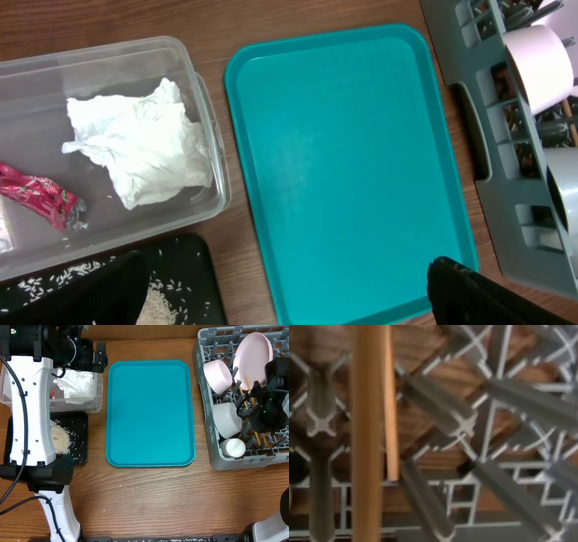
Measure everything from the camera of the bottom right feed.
Less than 6 in from the camera: is that where the chopstick at (369,434) is? -> yes
The spot at (335,337) and the spot at (386,505): which one is nearer to the camera? Answer in a sentence. -> The spot at (335,337) and the spot at (386,505) differ in depth, and the closer of them is the spot at (335,337).
the depth at the spot at (455,369)? Measure in inches. Answer in a sentence. -> The z-distance from the camera to the spot at (455,369) is 8.5 in.
How far is the spot at (321,464) from me, looking through this camera? Measure in inches. Answer in a sentence. -> From where the picture was taken, the spot at (321,464) is about 7.6 in away.
I want to know how far the spot at (474,457) is from the chopstick at (369,434). Measure in inches. Answer in a sentence. -> The vector from the spot at (474,457) to the chopstick at (369,434) has a length of 6.3 in.
How far from the spot at (455,369) is the spot at (477,434)? Measure in inches. Answer in a sentence. -> The distance separating the spot at (477,434) and the spot at (455,369) is roughly 1.7 in.
For this image, determine the depth of the spot at (477,434). Measure in inches. Answer in a sentence. -> From the lens, the spot at (477,434) is about 9.0 in away.
camera to the spot at (474,457) distance pls
Measure in inches. Answer in a sentence. -> The spot at (474,457) appears at a camera distance of 9.0 in.
